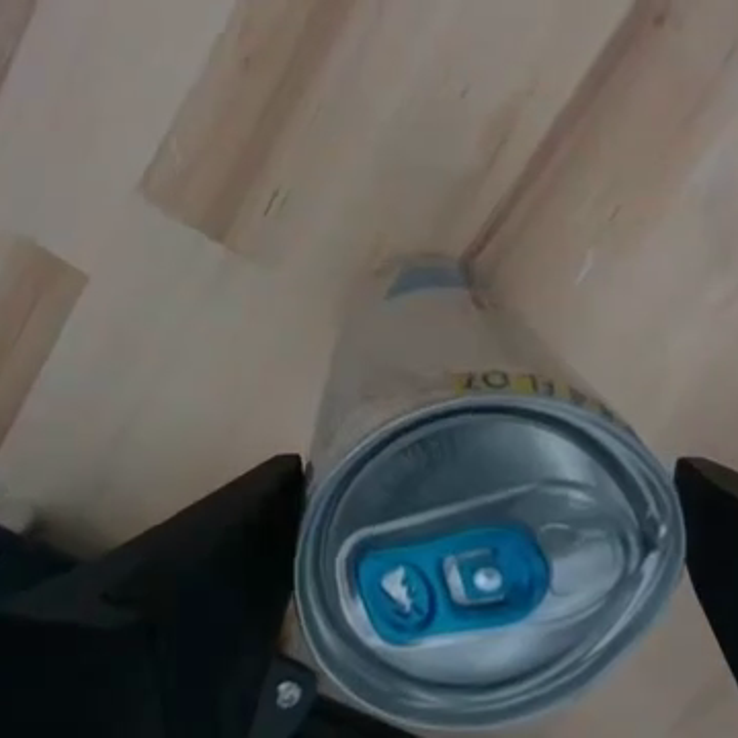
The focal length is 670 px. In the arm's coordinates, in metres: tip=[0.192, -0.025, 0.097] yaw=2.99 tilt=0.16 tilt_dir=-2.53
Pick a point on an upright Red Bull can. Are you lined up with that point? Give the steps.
Upright Red Bull can: pixel (480, 585)
Going straight down, the gripper lands at: (504, 491)
Offset right in the picture ≈ -0.009 m
Offset up in the picture ≈ 0.000 m
Picture right, in the arm's axes = (cos(yaw), sin(yaw)) = (cos(2.99), sin(2.99)) = (-0.989, 0.151)
Picture up, in the arm's axes = (-sin(yaw), cos(yaw)) = (-0.151, -0.989)
Move = offset right × picture right + offset up × picture up = -0.009 × (-0.989, 0.151) + 0.000 × (-0.151, -0.989) = (0.009, -0.001) m
Target = tip + move = (0.192, -0.025) + (0.009, -0.001) = (0.201, -0.026) m
Distance to move = √(0.009² + (-0.001)²) = 0.009 m
Lined up (within 0.02 m)? 0.009 < 0.02, so yes
